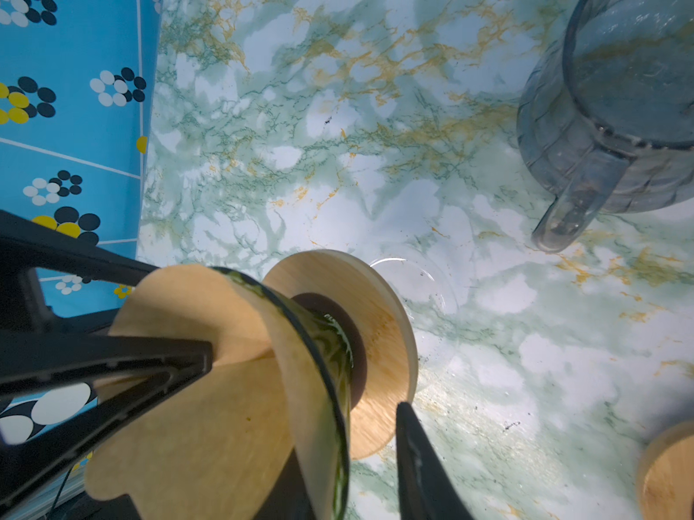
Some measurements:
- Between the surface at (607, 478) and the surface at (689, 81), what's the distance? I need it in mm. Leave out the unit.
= 234
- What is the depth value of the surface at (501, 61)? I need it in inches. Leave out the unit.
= 8
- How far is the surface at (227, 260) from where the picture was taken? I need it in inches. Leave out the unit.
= 15
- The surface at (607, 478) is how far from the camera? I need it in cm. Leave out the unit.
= 19
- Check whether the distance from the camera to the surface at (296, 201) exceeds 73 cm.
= nope
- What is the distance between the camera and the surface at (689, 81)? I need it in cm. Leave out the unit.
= 15
